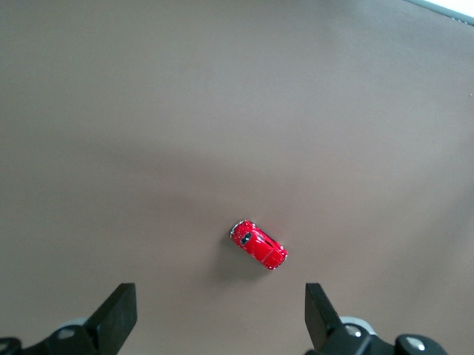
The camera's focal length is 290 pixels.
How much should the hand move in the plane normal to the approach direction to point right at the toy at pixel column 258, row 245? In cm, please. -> Right 4.3 cm, down 7.7 cm.
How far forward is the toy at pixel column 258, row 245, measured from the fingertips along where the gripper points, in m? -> 0.322 m.
